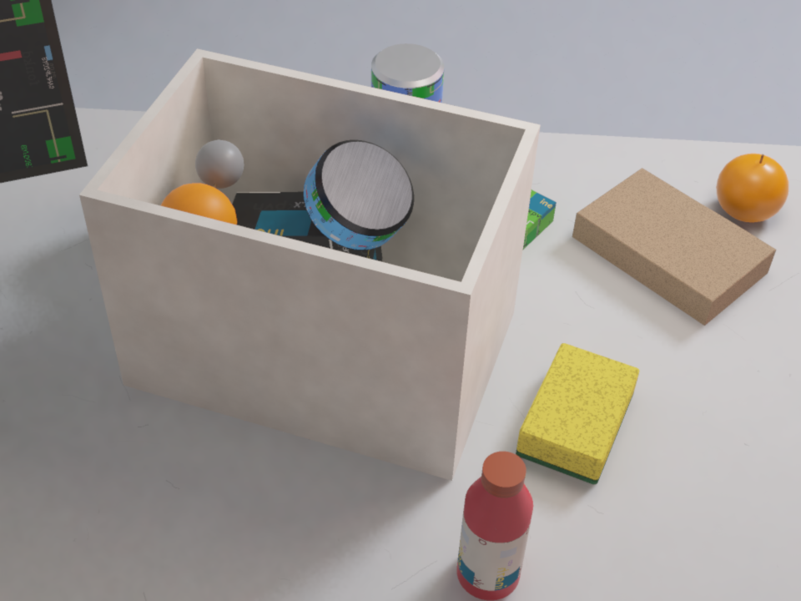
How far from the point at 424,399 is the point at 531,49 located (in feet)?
6.135

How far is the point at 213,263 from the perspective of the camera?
0.853m

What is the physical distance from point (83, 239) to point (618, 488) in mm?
566

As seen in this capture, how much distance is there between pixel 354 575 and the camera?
2.901 ft

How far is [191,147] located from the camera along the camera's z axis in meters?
0.996

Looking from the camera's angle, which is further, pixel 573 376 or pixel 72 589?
pixel 573 376

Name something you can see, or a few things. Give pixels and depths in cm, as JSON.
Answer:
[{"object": "box", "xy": [673, 244], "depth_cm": 109.9}, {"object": "can", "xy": [358, 194], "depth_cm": 90.1}]

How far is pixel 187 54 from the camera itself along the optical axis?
257.0 cm

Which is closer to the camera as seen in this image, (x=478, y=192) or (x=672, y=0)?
(x=478, y=192)

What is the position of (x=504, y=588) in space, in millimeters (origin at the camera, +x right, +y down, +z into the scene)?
(78, 216, 864)

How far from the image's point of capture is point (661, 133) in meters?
2.417

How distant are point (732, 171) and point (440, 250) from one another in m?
0.322

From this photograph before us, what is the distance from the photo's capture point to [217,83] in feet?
3.237

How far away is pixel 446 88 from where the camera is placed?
2.506m

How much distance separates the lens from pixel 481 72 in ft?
8.372

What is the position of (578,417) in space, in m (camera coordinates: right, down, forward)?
(0.147, 0.097, 0.953)

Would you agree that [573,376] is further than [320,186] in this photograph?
Yes

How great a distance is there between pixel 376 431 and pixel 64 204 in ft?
1.465
